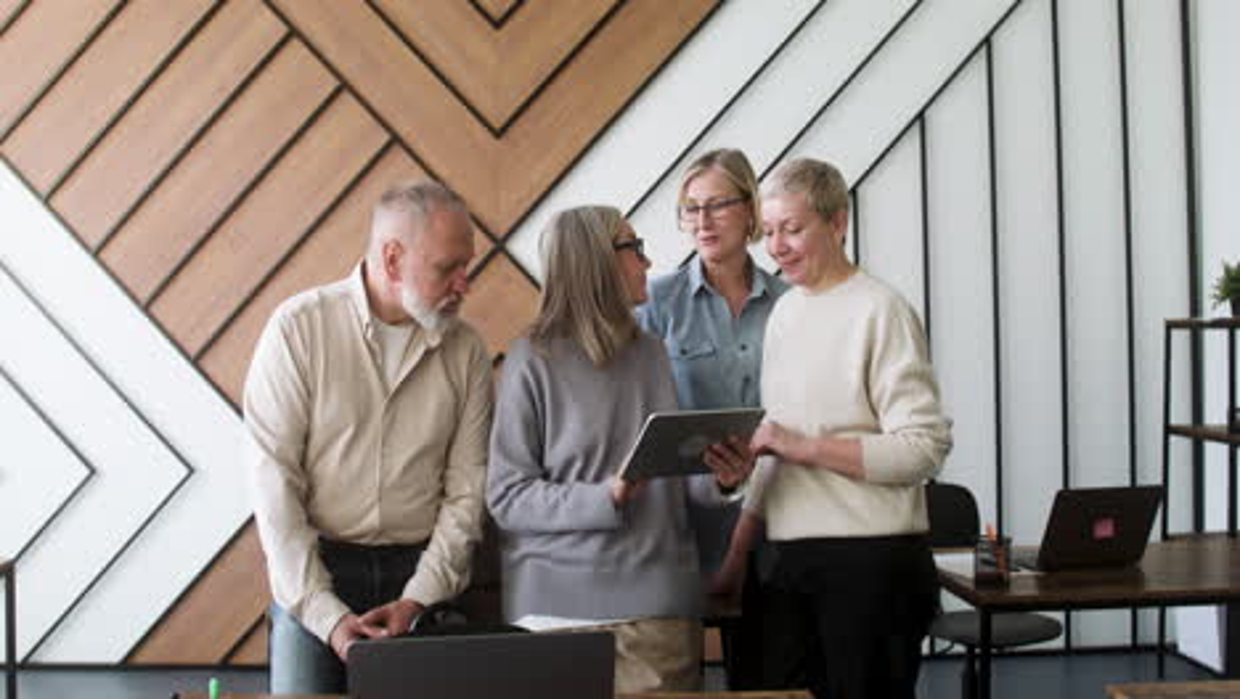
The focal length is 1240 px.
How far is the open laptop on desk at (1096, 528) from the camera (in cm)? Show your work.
Edges: (1014, 547), (1149, 538)
Physical span: about 34.4 cm
Apparent span = sqrt((1149 - 1014)^2 + (547 - 538)^2) = 135 px
Depth = focal length * physical span / apparent span = 1240 * 34.4 / 135 = 316.0 cm
